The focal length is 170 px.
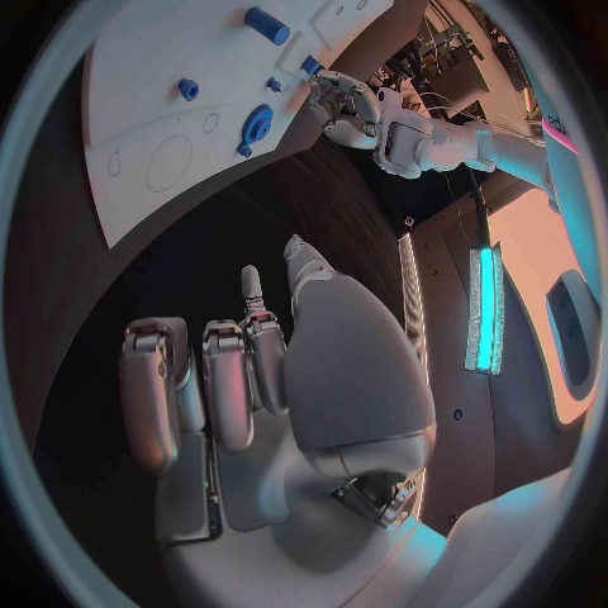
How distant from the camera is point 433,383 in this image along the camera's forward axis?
1.106 m

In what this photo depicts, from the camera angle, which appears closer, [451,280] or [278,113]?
[278,113]

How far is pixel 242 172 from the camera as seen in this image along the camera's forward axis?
349 millimetres

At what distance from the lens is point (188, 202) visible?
0.243 meters

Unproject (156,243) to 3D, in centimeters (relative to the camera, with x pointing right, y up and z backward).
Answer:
(-23.6, 7.9, -21.8)

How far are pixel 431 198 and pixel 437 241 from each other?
69.1 cm

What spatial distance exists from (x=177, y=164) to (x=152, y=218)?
8.3 cm

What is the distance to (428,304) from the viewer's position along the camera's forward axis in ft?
5.035

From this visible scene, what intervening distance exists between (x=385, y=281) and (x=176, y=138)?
176.9 centimetres

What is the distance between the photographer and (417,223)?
2.215m

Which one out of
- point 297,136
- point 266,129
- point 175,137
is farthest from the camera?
point 297,136

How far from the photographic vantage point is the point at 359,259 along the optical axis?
1.294 meters

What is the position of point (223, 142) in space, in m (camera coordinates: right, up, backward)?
(-0.109, 0.186, -0.190)

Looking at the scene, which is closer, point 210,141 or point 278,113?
point 210,141

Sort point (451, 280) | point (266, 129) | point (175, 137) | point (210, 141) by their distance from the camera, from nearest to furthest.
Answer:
point (175, 137) < point (210, 141) < point (266, 129) < point (451, 280)

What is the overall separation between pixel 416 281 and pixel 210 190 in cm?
224.3

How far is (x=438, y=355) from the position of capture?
1.188 metres

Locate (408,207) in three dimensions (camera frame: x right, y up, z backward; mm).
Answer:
(1672, 1184, -2148)

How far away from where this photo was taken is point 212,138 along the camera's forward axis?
0.541ft

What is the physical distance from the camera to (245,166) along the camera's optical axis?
336 mm

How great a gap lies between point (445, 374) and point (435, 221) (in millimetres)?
2040

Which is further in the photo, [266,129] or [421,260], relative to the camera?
[421,260]

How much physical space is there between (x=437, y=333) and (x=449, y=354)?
8.42 inches
